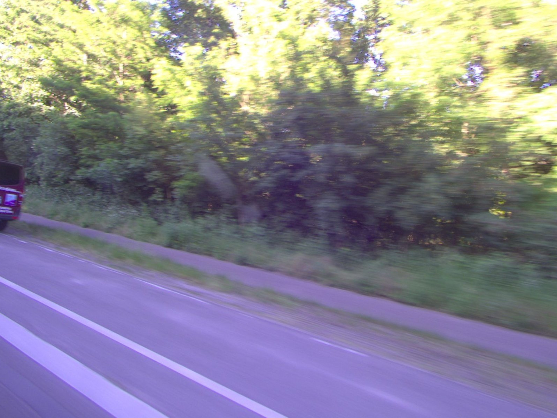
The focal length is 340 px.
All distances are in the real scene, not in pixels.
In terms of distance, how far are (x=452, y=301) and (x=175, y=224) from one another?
387 inches

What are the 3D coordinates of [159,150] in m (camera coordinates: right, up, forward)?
(-4.59, 2.19, 13.60)

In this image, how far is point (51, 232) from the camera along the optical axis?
12.5 meters

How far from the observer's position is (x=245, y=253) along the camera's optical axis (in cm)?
1047

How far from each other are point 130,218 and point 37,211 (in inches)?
274

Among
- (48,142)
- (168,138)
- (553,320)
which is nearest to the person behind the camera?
(553,320)

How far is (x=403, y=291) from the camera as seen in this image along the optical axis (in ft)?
26.0

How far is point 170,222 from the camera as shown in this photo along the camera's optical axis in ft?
43.3

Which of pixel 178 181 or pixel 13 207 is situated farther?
pixel 178 181

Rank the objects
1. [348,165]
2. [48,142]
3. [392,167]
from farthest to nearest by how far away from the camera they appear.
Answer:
[48,142], [348,165], [392,167]

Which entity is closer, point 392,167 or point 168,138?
point 392,167

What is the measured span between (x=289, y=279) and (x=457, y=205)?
510 cm

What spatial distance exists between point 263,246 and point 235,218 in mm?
3762

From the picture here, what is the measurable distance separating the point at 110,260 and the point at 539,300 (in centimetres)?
975

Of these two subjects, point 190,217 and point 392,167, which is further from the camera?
point 190,217

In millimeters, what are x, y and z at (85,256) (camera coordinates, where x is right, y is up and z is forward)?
(-4913, -1179, 8924)

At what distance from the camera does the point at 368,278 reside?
8194 millimetres

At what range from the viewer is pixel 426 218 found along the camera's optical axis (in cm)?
921

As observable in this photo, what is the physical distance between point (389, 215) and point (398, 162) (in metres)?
1.41

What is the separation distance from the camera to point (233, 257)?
34.5 feet

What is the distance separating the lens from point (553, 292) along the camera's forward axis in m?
7.09

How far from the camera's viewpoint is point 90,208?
1734cm

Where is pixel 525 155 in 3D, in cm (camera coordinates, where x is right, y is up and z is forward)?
(615, 127, 836)
